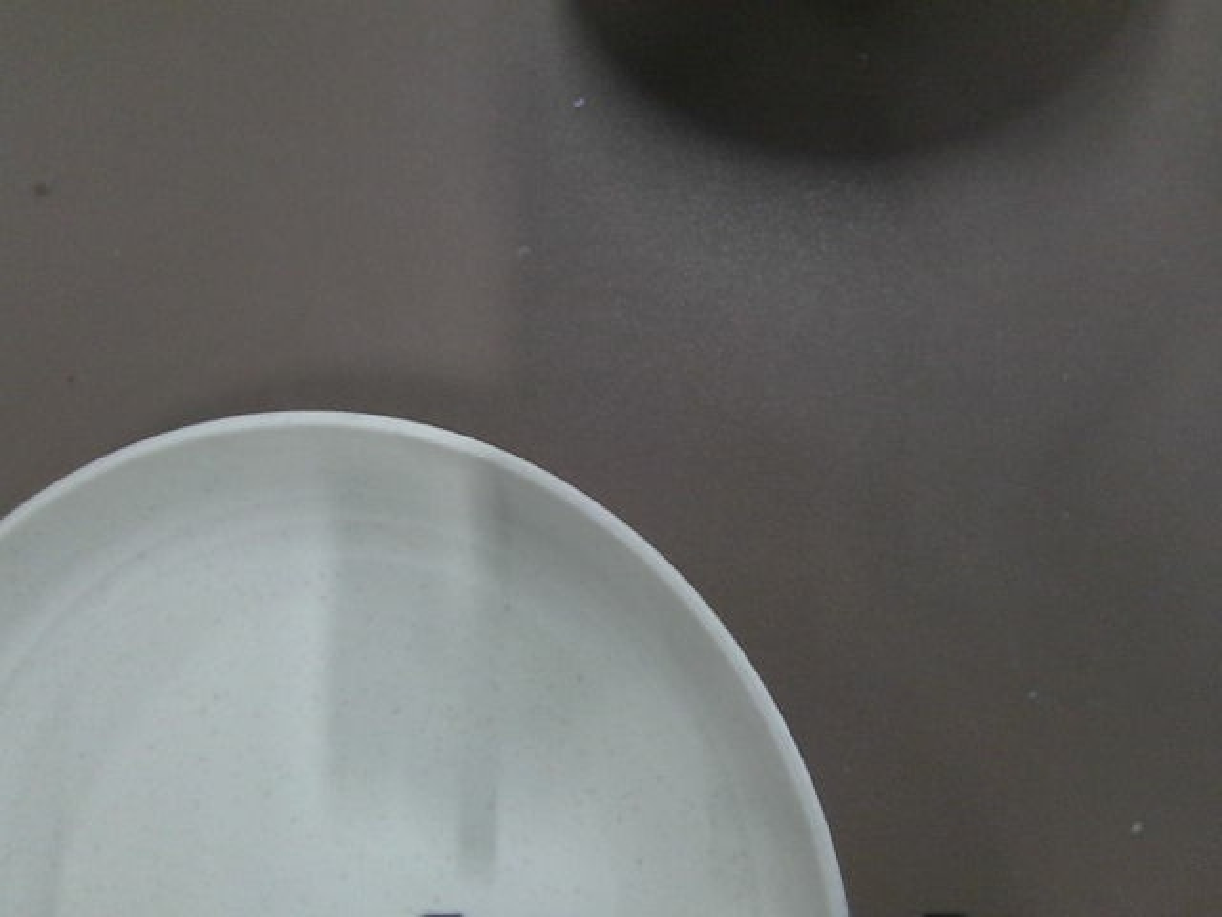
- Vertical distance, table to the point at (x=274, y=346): 0.0 centimetres
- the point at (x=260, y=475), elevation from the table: 1.6 centimetres
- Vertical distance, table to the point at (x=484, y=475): 1.8 centimetres
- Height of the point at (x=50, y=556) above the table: 2.1 centimetres
